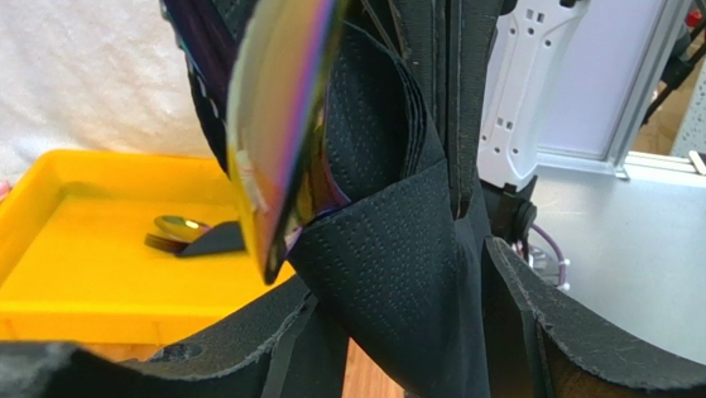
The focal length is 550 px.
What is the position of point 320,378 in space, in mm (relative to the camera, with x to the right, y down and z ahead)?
(-5, 31, 96)

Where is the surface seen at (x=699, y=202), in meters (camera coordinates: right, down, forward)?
(0.553, 0.007, 0.809)

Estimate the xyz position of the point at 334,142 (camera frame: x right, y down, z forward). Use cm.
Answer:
(-0.3, -1.0, 10.0)

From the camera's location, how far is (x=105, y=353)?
544 millimetres

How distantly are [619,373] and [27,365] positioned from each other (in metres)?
0.058

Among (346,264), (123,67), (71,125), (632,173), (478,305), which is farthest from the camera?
(632,173)

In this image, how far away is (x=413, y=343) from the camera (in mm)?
121

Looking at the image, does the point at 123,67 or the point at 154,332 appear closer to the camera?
the point at 154,332

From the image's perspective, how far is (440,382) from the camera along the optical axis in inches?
5.37

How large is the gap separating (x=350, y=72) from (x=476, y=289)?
7.6cm

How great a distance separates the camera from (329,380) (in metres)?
0.104

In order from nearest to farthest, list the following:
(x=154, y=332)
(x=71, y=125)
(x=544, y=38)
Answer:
1. (x=544, y=38)
2. (x=154, y=332)
3. (x=71, y=125)

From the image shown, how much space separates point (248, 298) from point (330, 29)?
1.831 ft

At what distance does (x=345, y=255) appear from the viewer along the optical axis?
100 mm

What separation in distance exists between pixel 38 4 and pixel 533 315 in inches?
25.85

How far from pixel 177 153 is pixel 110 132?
0.258ft

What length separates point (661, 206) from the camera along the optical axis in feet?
2.600

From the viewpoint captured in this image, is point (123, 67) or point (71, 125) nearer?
point (123, 67)

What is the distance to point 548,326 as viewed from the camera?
84 millimetres

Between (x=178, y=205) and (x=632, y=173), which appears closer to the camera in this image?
(x=178, y=205)

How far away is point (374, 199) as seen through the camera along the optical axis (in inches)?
4.00

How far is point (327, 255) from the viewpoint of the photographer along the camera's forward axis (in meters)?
0.099

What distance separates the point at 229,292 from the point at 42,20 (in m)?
0.346
